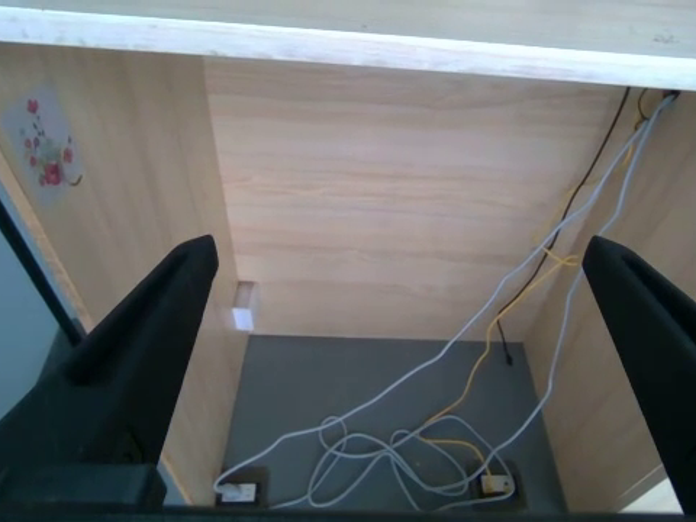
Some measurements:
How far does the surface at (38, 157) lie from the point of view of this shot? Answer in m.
0.409 m
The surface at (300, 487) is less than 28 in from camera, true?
no
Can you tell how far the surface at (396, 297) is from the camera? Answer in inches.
45.7 in
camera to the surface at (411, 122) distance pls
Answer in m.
0.846 m
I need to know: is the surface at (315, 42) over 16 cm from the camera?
yes
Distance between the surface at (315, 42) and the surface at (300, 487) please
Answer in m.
0.963 m
